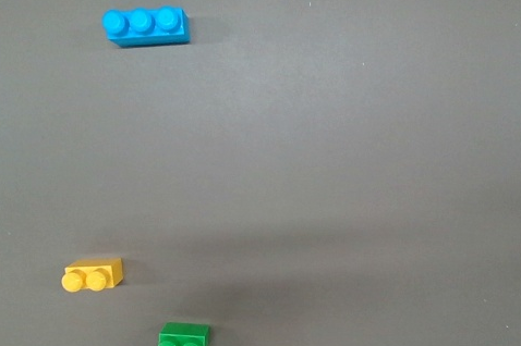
Is it untrue that the yellow block at x=95, y=274 is not right of the green block at x=180, y=337?

no

Which direction, left or right, would a camera pan that heads toward the blue three-stud brick at x=162, y=26?

left

Scanning the photo from top to bottom, which of the blue three-stud brick at x=162, y=26 or the yellow block at x=95, y=274 would you reach last?

the yellow block

A horizontal line sweeps up the photo from the bottom edge. Which of the green block at x=180, y=337 or the yellow block at x=95, y=274 does it touch first?

the green block

Which side border of the image, left or right, has less space between it and the yellow block at x=95, y=274?

left

